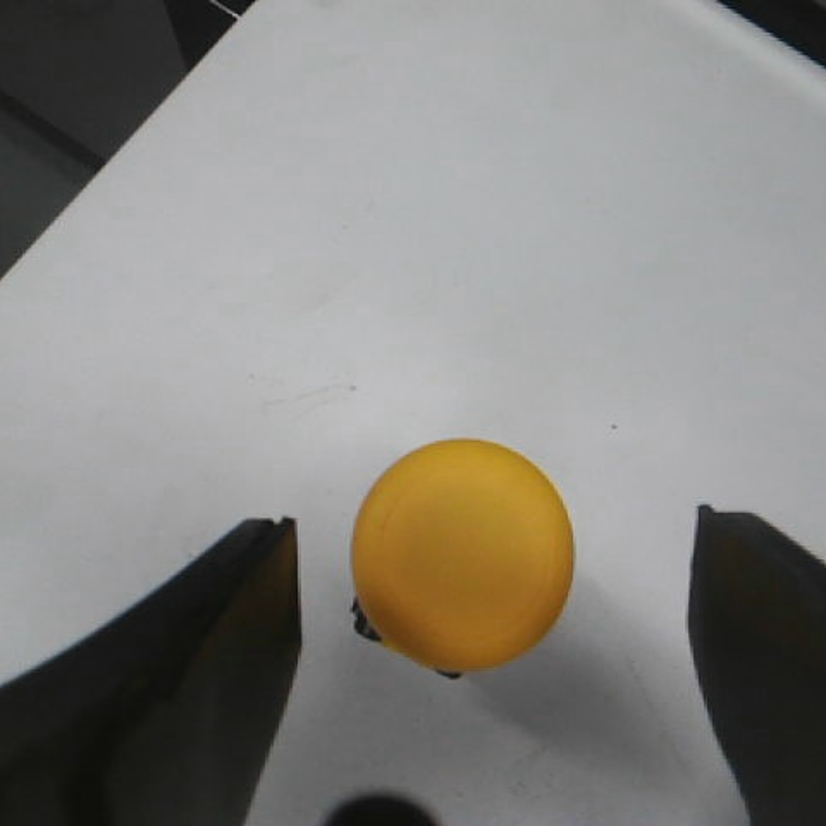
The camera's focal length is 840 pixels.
closest between the yellow button and the white desk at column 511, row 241: The yellow button.
the white desk distance from the yellow button at column 462, row 551: 4.8 inches.
breadth of the yellow button: 1.5 inches.
